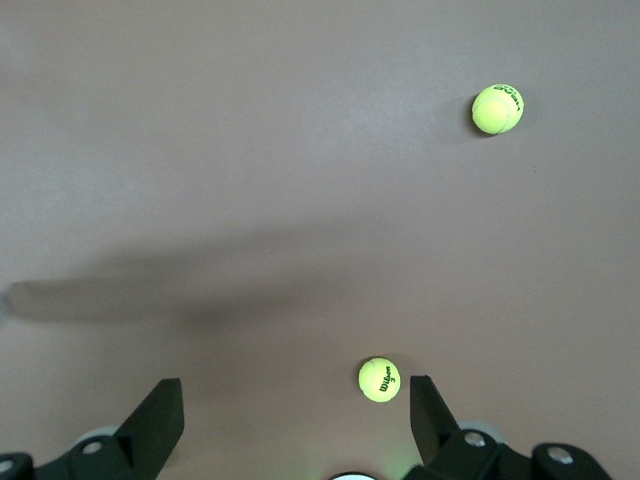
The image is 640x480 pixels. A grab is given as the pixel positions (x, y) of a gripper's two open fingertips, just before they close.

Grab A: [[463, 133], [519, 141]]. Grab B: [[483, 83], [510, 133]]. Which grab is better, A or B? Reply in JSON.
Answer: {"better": "B", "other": "slips"}

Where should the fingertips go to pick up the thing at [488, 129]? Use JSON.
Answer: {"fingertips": [[487, 80], [502, 139]]}

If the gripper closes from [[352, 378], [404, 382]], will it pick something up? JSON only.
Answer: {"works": true}

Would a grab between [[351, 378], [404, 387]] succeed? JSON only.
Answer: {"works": true}

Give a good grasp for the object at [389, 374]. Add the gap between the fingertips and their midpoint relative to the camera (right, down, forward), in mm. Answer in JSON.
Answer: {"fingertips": [[353, 380], [404, 373]], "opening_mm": 85, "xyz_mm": [94, 225, 642]}

